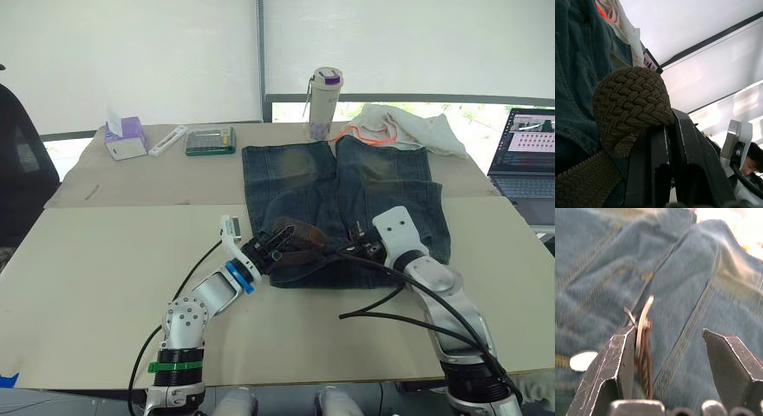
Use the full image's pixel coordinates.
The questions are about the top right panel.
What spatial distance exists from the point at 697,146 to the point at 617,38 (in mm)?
544

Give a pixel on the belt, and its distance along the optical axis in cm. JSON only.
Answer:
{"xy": [630, 102], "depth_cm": 7.3}

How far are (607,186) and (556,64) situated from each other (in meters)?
0.138

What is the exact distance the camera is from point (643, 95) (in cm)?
7.5

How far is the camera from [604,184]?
10.0 centimetres

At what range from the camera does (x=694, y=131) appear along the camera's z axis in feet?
0.234

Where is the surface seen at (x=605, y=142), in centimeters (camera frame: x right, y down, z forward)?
(-2.4, 1.7, 7.5)

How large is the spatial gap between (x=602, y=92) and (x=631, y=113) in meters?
0.018

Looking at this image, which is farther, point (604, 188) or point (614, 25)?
point (614, 25)

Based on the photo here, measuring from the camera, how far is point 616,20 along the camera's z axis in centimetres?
54.8

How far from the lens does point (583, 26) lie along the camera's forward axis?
0.914 ft

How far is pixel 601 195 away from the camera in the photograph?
0.319 feet

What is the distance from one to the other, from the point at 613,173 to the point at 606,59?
8.90 inches

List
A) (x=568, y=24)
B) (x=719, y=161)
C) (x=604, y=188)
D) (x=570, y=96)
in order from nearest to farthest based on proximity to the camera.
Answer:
(x=719, y=161) → (x=604, y=188) → (x=570, y=96) → (x=568, y=24)

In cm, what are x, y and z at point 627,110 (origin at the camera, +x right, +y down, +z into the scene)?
(-1.3, 0.3, 7.2)

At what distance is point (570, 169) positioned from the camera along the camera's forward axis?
86mm

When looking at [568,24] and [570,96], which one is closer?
[570,96]

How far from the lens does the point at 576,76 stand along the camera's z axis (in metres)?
0.206
